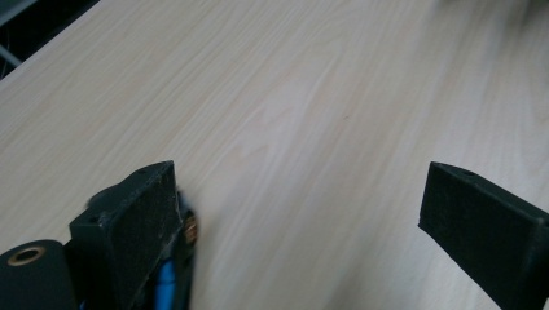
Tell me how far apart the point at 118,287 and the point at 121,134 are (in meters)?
0.232

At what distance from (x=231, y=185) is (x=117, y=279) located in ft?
0.490

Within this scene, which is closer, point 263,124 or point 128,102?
point 263,124

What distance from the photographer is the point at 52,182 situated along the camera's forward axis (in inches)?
9.80

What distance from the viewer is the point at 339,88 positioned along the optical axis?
23.8 centimetres

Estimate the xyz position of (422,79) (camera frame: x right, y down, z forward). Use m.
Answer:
(0.120, -0.062, 0.226)

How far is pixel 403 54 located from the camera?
0.798ft

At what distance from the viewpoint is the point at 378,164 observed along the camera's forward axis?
197 millimetres

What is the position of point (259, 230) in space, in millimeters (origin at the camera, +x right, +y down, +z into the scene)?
(-10, 51, 190)

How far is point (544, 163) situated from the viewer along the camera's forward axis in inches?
6.91

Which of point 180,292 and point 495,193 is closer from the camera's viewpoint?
point 495,193

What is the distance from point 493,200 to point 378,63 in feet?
0.654

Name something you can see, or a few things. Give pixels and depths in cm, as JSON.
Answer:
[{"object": "blue car", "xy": [165, 284], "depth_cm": 16.8}]

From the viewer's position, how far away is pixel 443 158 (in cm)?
19.0

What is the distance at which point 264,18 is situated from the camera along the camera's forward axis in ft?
1.013

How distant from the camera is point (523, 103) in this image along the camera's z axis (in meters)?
0.198

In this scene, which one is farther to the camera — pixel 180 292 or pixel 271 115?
pixel 271 115

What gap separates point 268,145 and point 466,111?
0.148 m
